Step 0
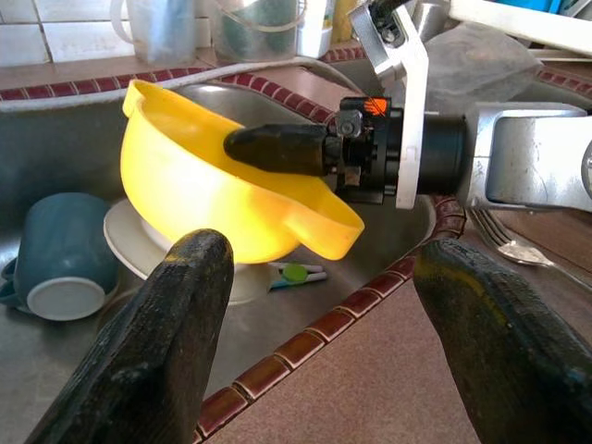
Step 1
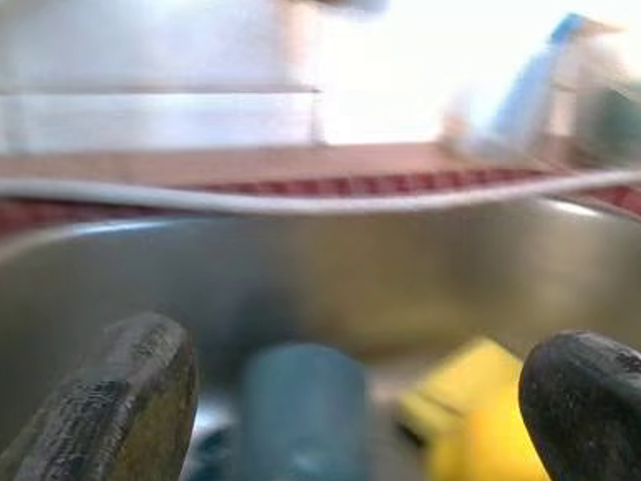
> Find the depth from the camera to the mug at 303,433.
About 31.9 cm.
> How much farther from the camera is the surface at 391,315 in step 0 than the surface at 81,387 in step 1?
9.4 cm.
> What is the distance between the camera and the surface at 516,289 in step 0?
About 7.1 cm.
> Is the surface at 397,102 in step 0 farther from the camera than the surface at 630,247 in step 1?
No.
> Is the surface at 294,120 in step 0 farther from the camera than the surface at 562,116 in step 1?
No.
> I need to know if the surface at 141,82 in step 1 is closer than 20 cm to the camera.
No.
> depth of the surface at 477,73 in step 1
About 41.7 cm.
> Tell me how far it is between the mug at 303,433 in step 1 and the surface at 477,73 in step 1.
About 24.2 cm.
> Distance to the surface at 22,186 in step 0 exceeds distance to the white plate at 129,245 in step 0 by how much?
About 13.5 cm.
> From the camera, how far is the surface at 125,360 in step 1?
About 8.0 cm.
